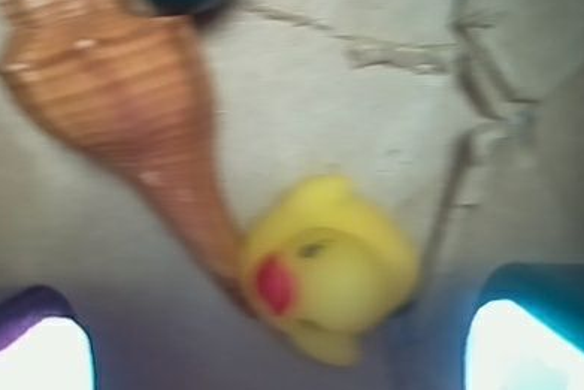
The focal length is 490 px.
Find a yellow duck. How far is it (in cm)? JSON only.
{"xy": [329, 266], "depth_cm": 8.5}
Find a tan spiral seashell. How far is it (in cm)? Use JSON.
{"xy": [108, 91], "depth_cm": 7.8}
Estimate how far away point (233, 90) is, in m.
0.103
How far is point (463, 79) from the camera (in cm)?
10.6
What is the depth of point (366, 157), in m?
0.105
